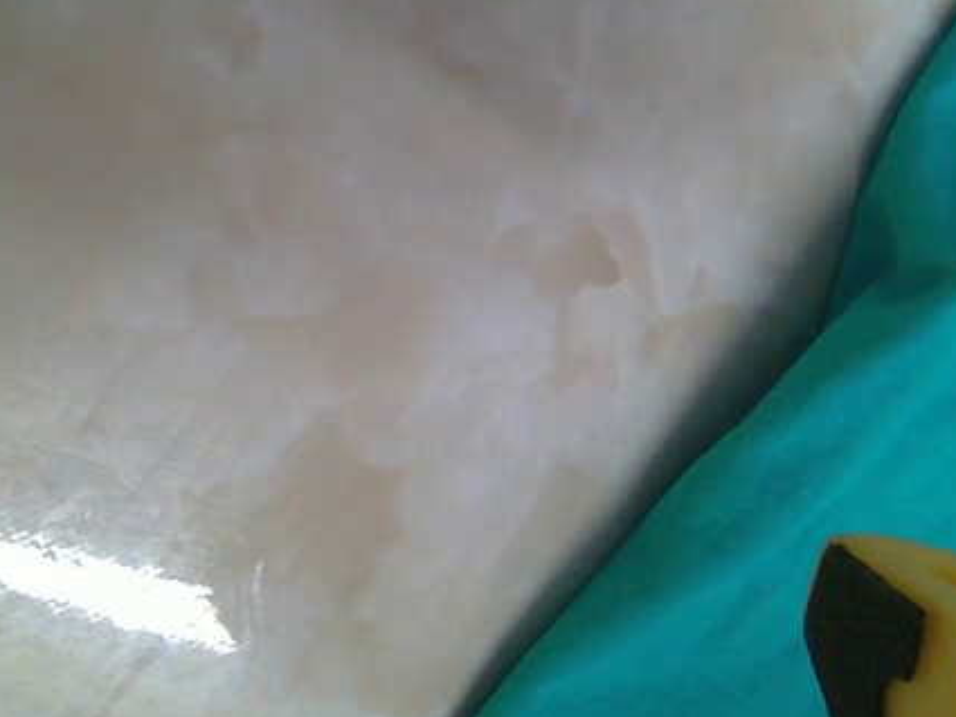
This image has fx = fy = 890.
If the gripper were to line up with the teal cloth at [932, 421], would it shift left or right? Tell me briefly.
That's right.

Along the approach direction, how far must the gripper still advance to reach the teal cloth? Tell me briefly.
Around 7 centimeters forward.

